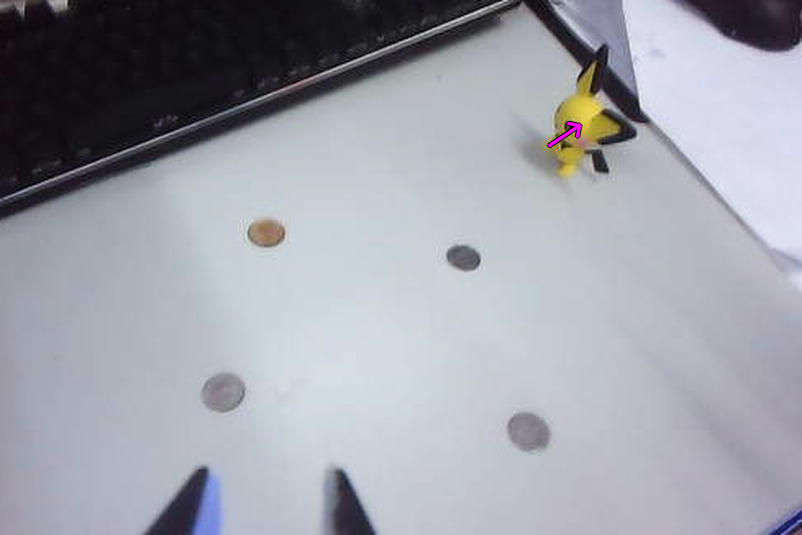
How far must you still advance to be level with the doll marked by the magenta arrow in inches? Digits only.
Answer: 13.4
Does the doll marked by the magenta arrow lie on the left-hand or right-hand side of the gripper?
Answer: right
